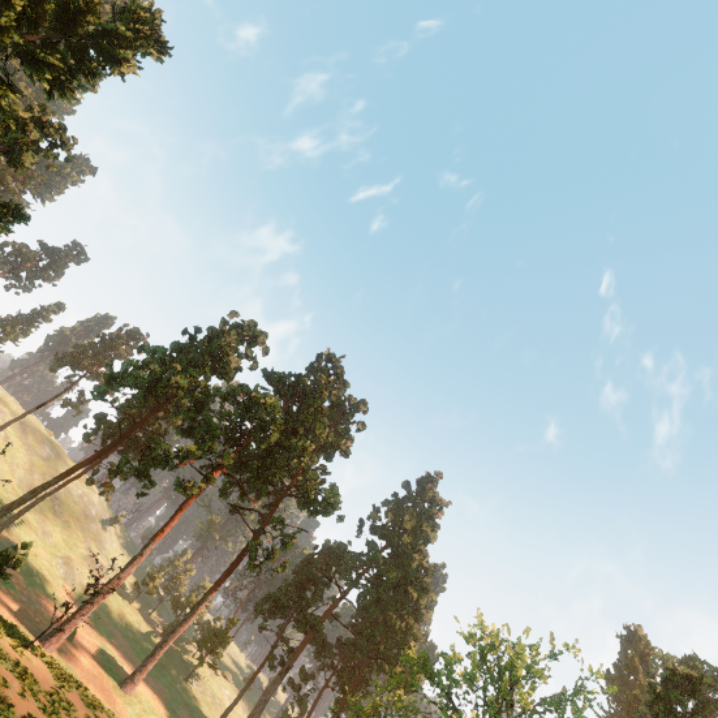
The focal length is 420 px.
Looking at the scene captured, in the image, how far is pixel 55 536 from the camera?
176 ft

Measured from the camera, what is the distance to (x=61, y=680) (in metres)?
24.1

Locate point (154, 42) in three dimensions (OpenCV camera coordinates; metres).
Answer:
(-17.16, -26.47, 36.51)

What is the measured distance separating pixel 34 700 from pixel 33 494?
59.5 ft

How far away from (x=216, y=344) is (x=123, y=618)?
39.0 metres

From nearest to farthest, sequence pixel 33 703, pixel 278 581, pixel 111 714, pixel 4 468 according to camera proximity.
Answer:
pixel 33 703 → pixel 111 714 → pixel 4 468 → pixel 278 581

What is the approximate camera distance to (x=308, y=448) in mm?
43246

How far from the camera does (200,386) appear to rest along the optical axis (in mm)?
38803

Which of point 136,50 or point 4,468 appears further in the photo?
point 4,468

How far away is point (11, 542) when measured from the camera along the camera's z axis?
1644 inches

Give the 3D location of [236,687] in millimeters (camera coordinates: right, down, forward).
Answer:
(-20147, 54310, 67028)

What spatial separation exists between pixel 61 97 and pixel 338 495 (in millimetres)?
41599

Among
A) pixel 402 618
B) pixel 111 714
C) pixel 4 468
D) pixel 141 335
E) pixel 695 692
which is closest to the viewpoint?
pixel 111 714

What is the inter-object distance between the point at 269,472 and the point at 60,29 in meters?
37.7

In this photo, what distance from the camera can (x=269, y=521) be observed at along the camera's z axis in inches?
1633

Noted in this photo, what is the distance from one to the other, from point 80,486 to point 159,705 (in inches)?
1823

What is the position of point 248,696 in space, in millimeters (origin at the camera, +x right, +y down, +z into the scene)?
(-18913, 57944, 69486)

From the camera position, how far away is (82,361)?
61.3 m

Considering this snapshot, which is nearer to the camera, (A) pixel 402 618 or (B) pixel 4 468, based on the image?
(A) pixel 402 618

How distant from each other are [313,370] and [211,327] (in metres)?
14.0

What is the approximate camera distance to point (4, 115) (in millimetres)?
29366

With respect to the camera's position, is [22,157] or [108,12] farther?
[108,12]

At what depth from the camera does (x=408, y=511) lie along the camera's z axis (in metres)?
60.3
